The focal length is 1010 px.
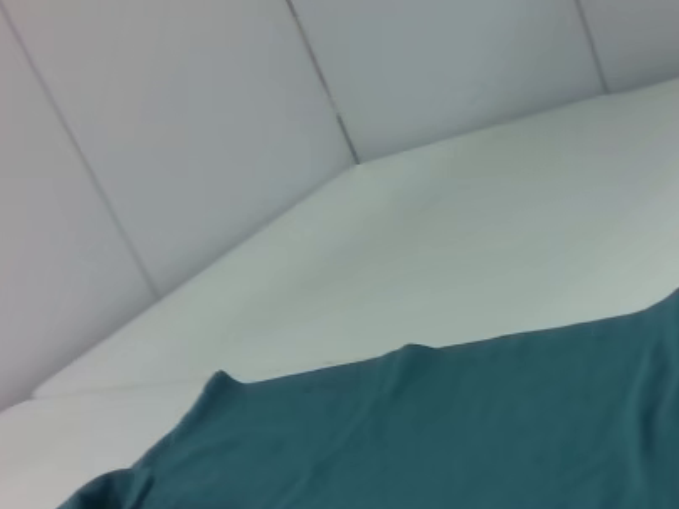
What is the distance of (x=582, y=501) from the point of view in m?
0.424

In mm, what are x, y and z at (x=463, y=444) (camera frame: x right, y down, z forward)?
(64, 99, 522)

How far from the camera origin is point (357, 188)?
1.274 m

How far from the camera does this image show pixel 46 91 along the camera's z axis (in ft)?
3.654

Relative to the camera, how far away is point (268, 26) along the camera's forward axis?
1.335 m

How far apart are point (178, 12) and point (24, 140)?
0.267 m

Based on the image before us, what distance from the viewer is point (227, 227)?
1265 millimetres

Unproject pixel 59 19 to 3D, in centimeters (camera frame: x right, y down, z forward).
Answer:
(-29.5, -24.8, 113.3)

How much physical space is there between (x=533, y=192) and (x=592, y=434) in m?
0.479

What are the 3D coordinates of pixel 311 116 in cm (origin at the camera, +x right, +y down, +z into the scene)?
(-3.6, -18.3, 137.6)

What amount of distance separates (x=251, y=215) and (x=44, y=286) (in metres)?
0.300

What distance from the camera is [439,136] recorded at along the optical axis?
52.16 inches

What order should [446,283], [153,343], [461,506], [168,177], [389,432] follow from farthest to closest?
[168,177] > [153,343] > [446,283] > [389,432] > [461,506]

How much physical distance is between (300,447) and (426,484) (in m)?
0.130

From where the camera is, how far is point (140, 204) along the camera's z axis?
3.862ft

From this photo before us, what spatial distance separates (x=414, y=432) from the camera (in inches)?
22.10

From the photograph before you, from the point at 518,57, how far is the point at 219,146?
0.375 m

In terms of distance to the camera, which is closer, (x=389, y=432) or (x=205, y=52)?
(x=389, y=432)

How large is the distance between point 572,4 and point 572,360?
680 mm

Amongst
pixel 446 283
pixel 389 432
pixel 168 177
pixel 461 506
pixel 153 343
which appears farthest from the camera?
pixel 168 177

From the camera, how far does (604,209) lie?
796 millimetres

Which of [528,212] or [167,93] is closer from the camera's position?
[528,212]

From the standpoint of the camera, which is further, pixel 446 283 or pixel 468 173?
pixel 468 173
